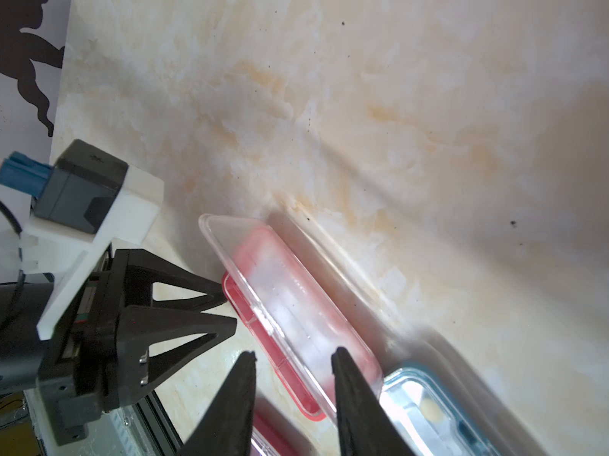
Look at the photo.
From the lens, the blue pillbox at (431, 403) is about 14.5 cm away.
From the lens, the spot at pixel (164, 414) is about 29.4 cm away.
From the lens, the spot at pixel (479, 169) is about 12.9 cm away.
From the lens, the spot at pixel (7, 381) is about 13.2 cm away.
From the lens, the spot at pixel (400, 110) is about 14.4 cm away.
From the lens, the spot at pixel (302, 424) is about 19.4 cm away.
